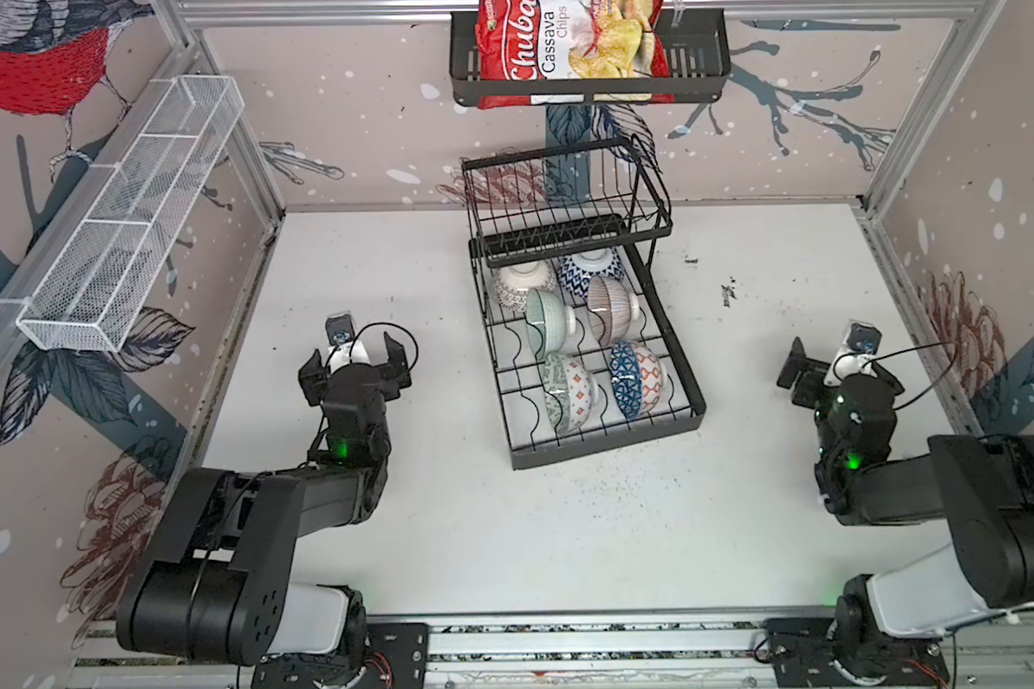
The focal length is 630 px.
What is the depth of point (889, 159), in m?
1.188
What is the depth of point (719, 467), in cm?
90.8
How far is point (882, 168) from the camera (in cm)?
120.8
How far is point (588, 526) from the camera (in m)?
0.850
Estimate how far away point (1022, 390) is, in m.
0.898
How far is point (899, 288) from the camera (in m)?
1.152
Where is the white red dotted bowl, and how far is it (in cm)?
(520, 281), 103.3 cm
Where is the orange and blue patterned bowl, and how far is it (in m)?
(578, 269), 1.048 m
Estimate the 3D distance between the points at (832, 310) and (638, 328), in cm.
34.8
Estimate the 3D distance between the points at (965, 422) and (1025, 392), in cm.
12.3
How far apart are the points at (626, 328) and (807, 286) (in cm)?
37.0
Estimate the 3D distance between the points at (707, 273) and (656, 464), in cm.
37.2
